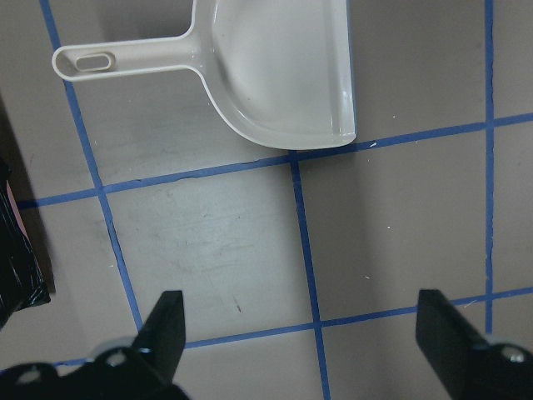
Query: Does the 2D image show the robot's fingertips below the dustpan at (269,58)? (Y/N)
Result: Y.
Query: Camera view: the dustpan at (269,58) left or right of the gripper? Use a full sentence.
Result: In this image, the dustpan at (269,58) sits on the gripper's left.
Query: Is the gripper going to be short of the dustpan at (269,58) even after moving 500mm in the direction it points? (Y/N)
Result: N.
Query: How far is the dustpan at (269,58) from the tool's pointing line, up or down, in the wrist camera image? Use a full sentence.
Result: According to the wrist camera, the dustpan at (269,58) sits relative to the claw's center line at 135mm up.
